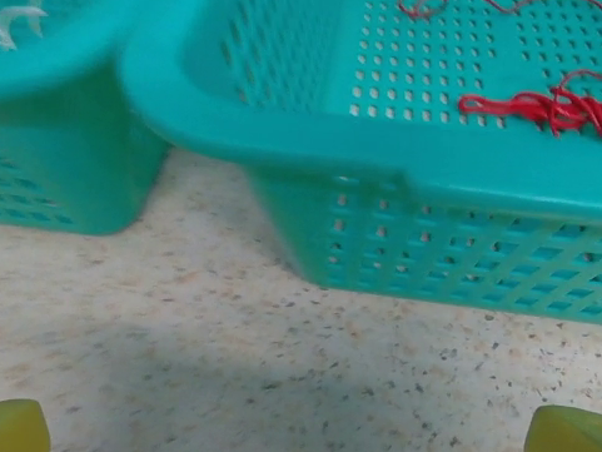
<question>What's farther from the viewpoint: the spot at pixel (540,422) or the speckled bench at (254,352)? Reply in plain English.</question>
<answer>Of the spot at pixel (540,422) and the speckled bench at (254,352), the one with the larger depth is the speckled bench at (254,352).</answer>
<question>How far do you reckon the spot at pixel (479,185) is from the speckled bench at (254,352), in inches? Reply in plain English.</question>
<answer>The vector from the spot at pixel (479,185) to the speckled bench at (254,352) has a length of 4.5 inches.</answer>
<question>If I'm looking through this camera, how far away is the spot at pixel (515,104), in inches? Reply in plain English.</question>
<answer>The spot at pixel (515,104) appears at a camera distance of 9.7 inches.</answer>
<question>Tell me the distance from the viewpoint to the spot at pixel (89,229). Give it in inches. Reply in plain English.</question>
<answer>The camera is separated from the spot at pixel (89,229) by 7.8 inches.</answer>
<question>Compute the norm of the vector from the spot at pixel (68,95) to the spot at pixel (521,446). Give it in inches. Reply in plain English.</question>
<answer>From the spot at pixel (68,95) to the spot at pixel (521,446) it is 6.6 inches.</answer>
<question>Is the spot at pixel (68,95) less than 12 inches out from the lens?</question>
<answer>yes</answer>
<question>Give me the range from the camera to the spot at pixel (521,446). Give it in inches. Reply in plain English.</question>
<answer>Looking through the camera, the spot at pixel (521,446) is about 6.0 inches away.</answer>
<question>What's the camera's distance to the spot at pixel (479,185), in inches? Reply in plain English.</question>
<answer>The z-distance from the camera to the spot at pixel (479,185) is 3.2 inches.</answer>
